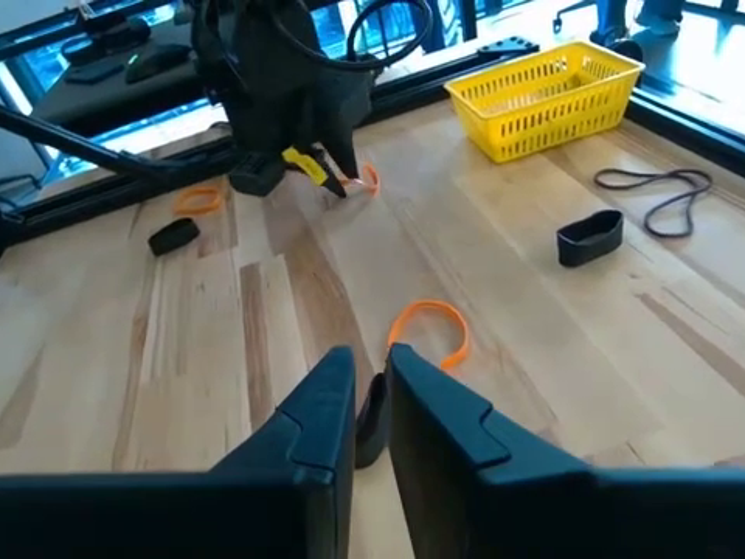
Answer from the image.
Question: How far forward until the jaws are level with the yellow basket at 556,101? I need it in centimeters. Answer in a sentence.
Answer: Looking down the gripper's axis, the fingertips are behind the yellow basket by 38.3 cm.

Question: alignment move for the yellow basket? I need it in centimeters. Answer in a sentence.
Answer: To aim the arm at the yellow basket, jog it 19.6 cm to the right and 4.7 cm up.

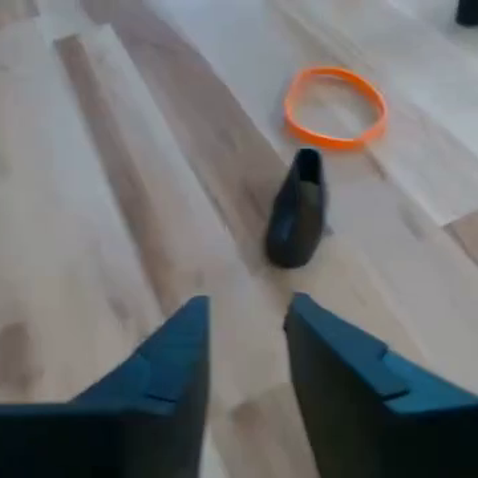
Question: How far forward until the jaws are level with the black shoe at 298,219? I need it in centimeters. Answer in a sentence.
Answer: Looking down the gripper's axis, the fingertips are behind the black shoe at 298,219 by 8.3 cm.

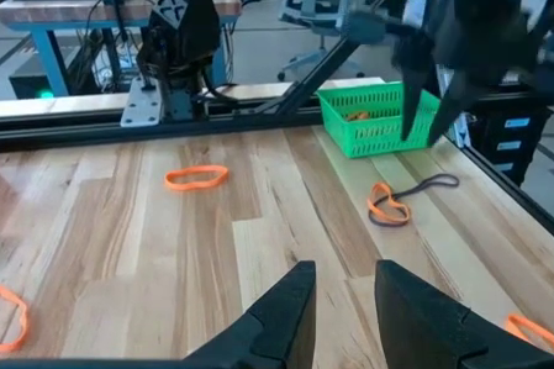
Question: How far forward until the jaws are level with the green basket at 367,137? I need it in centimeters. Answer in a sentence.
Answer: Looking down the gripper's axis, the fingertips are behind the green basket by 40.4 cm.

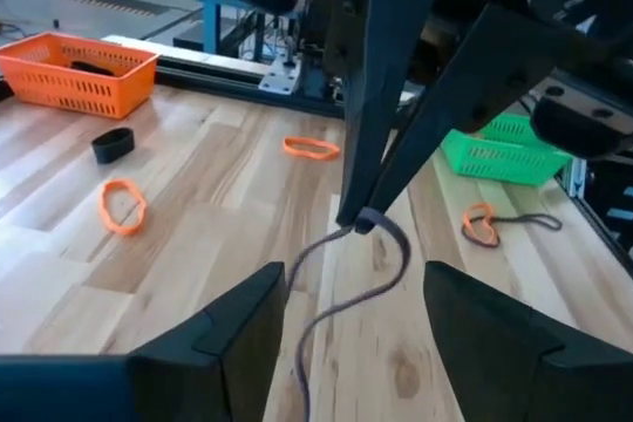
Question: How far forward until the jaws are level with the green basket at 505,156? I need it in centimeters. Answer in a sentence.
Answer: Looking down the gripper's axis, the fingertips are behind the green basket by 37.3 cm.

